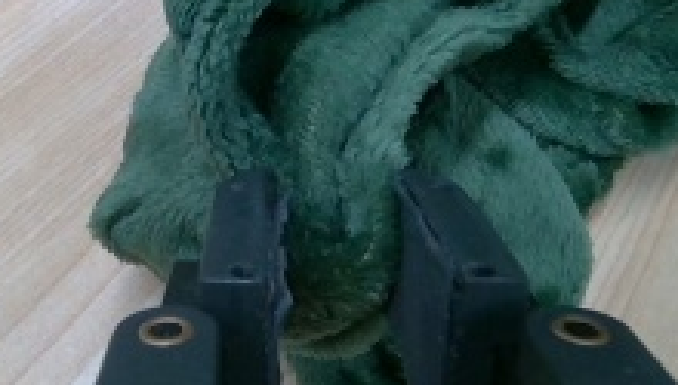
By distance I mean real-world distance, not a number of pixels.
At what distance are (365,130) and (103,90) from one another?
0.394ft

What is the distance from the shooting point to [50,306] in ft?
0.54

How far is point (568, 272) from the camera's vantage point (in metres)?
0.14

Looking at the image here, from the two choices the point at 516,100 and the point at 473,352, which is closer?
the point at 473,352

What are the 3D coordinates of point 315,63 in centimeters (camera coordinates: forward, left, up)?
(10.1, 0.4, 2.0)

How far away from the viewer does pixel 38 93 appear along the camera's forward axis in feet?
0.62

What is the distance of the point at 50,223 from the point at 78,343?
1.36 inches

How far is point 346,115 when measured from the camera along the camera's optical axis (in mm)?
99

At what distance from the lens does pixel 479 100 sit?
15.9cm

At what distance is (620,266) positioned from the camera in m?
0.18

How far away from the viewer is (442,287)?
0.08 metres

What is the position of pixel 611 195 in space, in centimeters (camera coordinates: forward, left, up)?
(18.6, -7.1, -0.1)

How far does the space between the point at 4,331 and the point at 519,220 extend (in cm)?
12.6

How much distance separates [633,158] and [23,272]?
166mm

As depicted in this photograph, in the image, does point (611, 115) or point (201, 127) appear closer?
point (201, 127)

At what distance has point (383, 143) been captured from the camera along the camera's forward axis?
0.10 metres

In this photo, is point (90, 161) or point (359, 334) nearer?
point (359, 334)

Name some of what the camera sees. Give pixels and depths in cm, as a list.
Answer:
- cloth (414, 4): 11.1 cm
